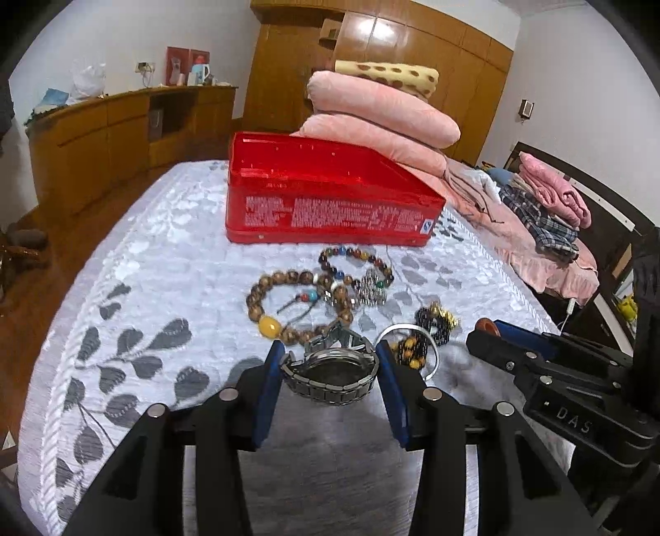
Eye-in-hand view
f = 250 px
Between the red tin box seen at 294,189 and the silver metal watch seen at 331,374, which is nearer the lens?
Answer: silver metal watch
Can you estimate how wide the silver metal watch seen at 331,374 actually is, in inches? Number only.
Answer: 1.6
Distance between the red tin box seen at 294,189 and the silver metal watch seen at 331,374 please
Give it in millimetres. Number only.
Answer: 158
